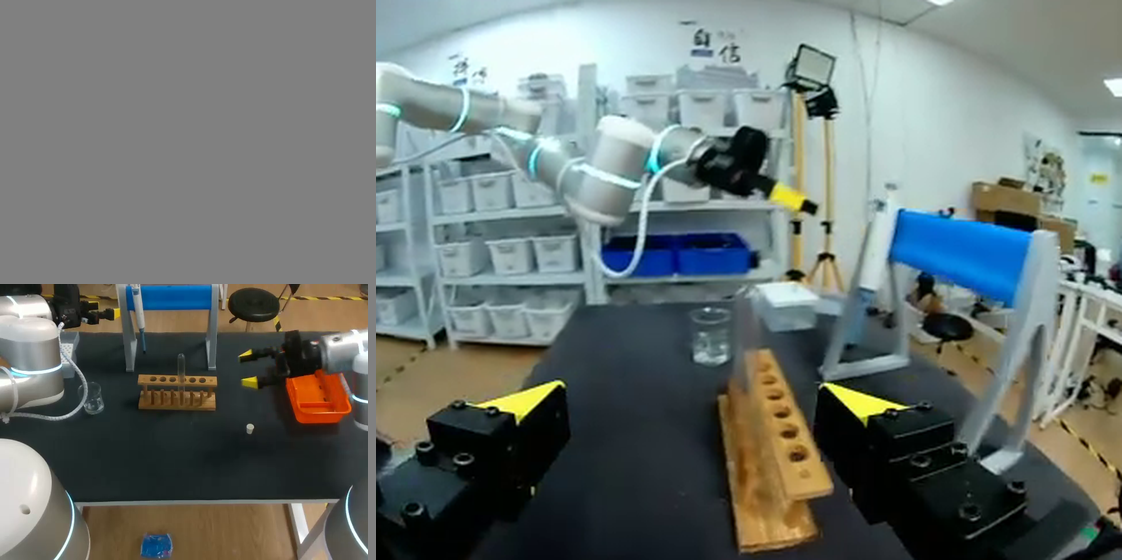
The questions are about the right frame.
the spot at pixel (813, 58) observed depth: 1610 mm
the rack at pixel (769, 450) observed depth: 281 mm
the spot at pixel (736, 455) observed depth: 342 mm
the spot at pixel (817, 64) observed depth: 1649 mm
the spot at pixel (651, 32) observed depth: 2028 mm
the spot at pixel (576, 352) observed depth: 580 mm
